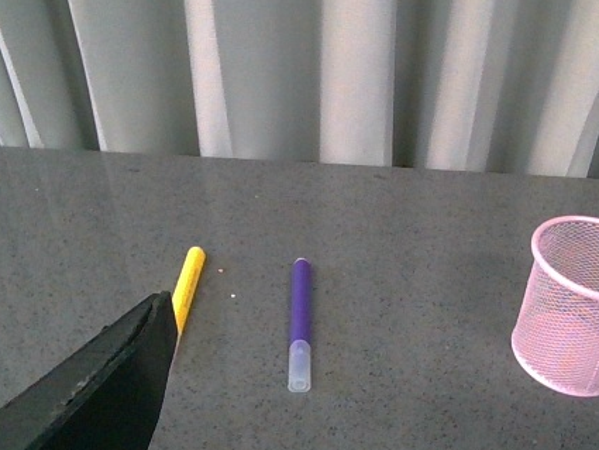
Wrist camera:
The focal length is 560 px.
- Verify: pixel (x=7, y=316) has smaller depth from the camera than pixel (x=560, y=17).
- Yes.
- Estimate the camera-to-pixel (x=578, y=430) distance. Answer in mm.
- Approx. 360mm.
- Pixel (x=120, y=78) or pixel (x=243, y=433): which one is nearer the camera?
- Pixel (x=243, y=433).
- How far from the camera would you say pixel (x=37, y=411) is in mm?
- Approx. 73mm.
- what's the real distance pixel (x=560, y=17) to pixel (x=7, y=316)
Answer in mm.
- Approx. 586mm.
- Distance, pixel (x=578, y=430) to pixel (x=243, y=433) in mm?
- Approx. 218mm.
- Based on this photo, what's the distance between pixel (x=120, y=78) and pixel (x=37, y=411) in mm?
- Approx. 622mm.
